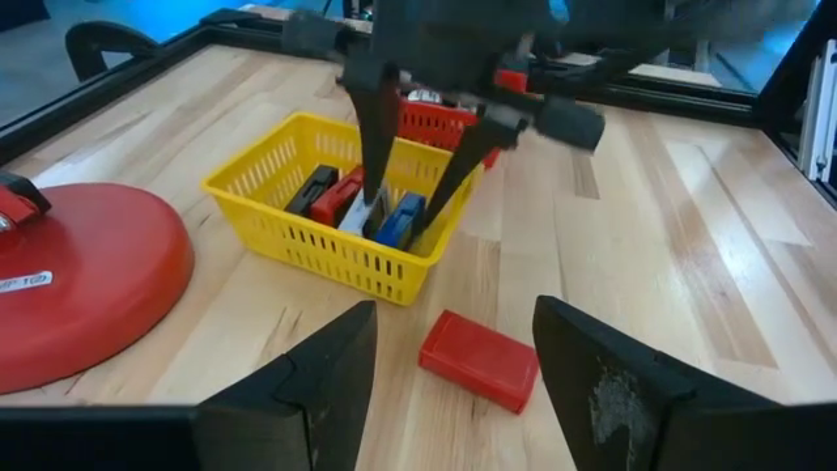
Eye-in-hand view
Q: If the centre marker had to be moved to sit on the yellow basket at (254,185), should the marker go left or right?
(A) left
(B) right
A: A
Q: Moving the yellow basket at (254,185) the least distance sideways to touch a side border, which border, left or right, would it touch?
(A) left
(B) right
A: A
